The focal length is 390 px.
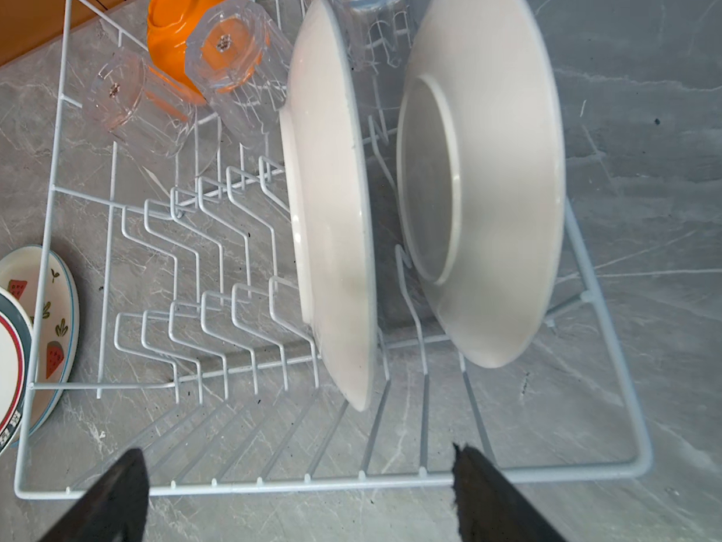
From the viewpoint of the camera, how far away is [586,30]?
0.30 meters

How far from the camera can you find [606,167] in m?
0.28

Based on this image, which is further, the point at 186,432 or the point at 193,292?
the point at 193,292

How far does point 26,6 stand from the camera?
1.599ft

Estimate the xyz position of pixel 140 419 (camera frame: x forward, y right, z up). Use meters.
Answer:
(0.342, -0.204, -0.128)

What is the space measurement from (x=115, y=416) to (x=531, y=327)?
37.3 cm

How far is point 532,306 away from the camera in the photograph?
5.69 inches

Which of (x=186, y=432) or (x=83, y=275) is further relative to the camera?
(x=83, y=275)

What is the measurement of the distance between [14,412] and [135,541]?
0.35m

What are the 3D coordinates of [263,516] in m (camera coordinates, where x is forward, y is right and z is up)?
(0.297, -0.076, -0.171)

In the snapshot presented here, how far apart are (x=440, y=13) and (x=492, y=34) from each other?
0.05m

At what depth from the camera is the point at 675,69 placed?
0.922 feet

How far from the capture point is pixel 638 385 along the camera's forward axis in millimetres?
255

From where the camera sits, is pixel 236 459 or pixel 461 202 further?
pixel 236 459

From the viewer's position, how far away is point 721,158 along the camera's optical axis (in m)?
0.27

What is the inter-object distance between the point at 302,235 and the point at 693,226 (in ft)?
0.78

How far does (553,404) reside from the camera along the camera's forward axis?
26.4 cm

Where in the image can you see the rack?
(238, 488)
